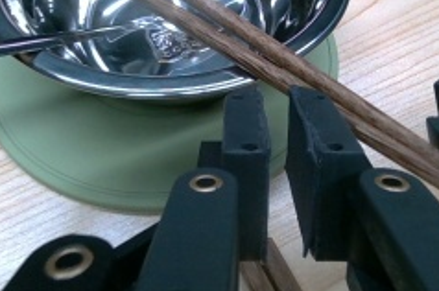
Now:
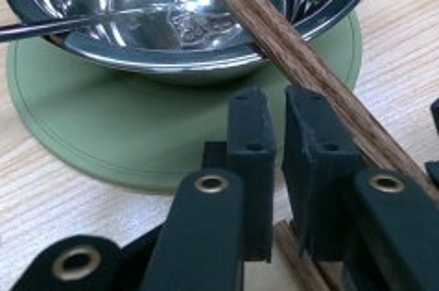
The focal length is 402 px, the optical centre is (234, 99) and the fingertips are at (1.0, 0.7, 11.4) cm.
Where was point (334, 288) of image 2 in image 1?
out of view
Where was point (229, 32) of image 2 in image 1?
[208, 50]
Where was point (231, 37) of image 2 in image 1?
[210, 56]
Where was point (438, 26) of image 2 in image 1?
[414, 54]
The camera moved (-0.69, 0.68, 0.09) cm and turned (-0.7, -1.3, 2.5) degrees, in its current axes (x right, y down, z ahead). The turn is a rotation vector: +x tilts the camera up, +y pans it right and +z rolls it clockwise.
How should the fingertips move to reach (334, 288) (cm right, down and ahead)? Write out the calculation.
Same point in image 1: out of view, so can't triangulate
Depth by eye ≈ 10.9 cm
Right of the camera = (x − centre x) × depth / focal length = (334 − 234) × 10.9 / 402 = 2.7 cm
Down from the camera = (y − centre y) × depth / focal length = (288 − 99) × 10.9 / 402 = 5.1 cm
From the fingertips = (right, down, depth) − fingertips = (2.7, 5.1, 10.9) − (1.0, 0.7, 11.4) = (1.7, 4.4, -0.5) cm
Would the fingertips close on that exact spot? no
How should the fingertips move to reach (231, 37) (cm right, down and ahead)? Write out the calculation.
Same point in image 1: (210, 56)
Lens distortion: small
Corrected for the turn = (210, 56) rotated by (0.7, 1.3, -2.5) degrees = (217, 52)
Shift in y = 52 − 37 = 15 px
Pixels from centre = 52 − 99 = -47 px
Depth = (focal length × move down − pixels from centre × move ahead) / shift = (402 × 0.68 − (-47) × 0.09) / 15 = (273.36 − (-4.23)) / 15 = 277.59 / 15 = 18.5 cm
Right of the camera = (x − centre x) × depth / focal length = (231 − 234) × 18.5 / 402 = -0.1 cm
Down from the camera = (y − centre y) × depth / focal length = (37 − 99) × 18.5 / 402 = -2.9 cm
From the fingertips = (right, down, depth) − fingertips = (-0.1, -2.9, 18.5) − (1.0, 0.7, 11.4) = (-1.1, -3.6, 7.1) cm
Would the fingertips close on that exact spot? no
